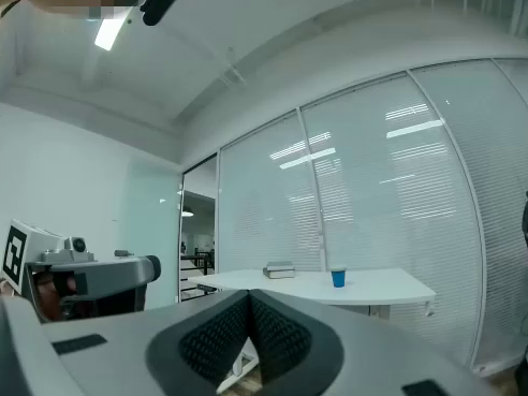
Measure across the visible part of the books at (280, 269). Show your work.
Physical size ≈ 19.2 cm
Endpoints: (263, 269), (294, 269)
Size in pixels = 294 - 263 = 31 px
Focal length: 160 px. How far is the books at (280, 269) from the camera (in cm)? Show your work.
Distance from the camera = focal length × physical size / size in pixels = 160 × 19.2 / 31 = 99.1 cm
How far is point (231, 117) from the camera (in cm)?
200.6
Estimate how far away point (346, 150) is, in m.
1.104
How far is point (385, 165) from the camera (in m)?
0.908
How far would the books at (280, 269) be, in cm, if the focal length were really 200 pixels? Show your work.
Distance from the camera = focal length × physical size / size in pixels = 200 × 19.2 / 31 = 123.9 cm
